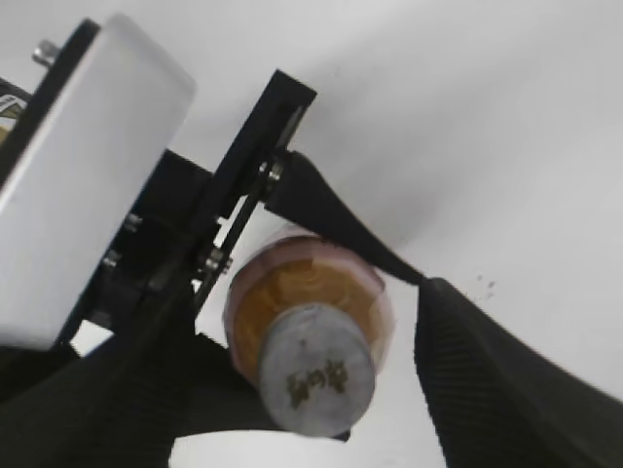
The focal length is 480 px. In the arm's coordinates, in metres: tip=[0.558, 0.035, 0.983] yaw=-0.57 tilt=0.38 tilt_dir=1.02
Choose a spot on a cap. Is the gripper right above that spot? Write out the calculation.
Cap: pixel (318, 381)
Going straight down, the gripper lands at: (309, 316)
Error right in the image: about 0.002 m
Error up in the image: about -0.014 m
Image right, in the arm's axes = (cos(yaw), sin(yaw)) = (cos(-0.57), sin(-0.57)) = (0.842, -0.540)
Image up, in the arm's axes = (-sin(yaw), cos(yaw)) = (0.540, 0.842)
Move = error right * image right + error up * image up = 0.002 * (0.842, -0.540) + (-0.014) * (0.540, 0.842) = (-0.006, -0.013) m
New position = tip + move = (0.558, 0.035) + (-0.006, -0.013) = (0.552, 0.022) m
Length of the move = sqrt((-0.006)^2 + (-0.013)^2) = 0.014 m
Lined up (within 0.02 m)? 0.014 < 0.02, so yes
